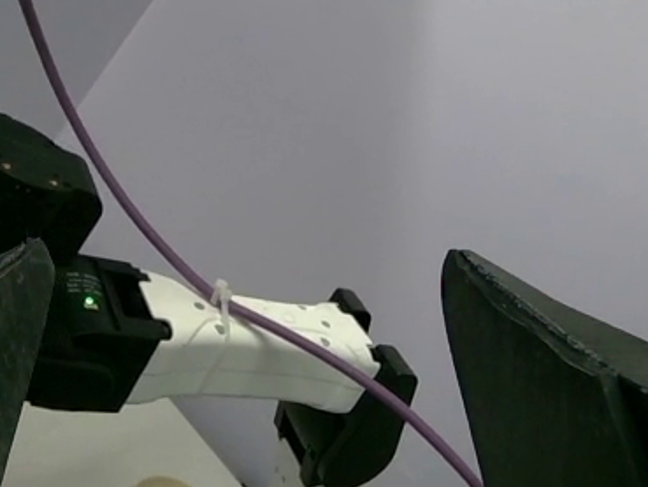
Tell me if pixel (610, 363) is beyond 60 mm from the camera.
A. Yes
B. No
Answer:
A.
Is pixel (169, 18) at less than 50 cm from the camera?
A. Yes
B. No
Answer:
B.
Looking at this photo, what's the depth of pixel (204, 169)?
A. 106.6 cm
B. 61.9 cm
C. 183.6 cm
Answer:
A.
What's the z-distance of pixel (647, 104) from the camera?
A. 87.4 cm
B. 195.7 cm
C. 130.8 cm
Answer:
A.
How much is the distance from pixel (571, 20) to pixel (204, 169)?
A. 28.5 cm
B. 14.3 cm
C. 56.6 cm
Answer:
C.
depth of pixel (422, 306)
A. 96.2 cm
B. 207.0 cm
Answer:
A.
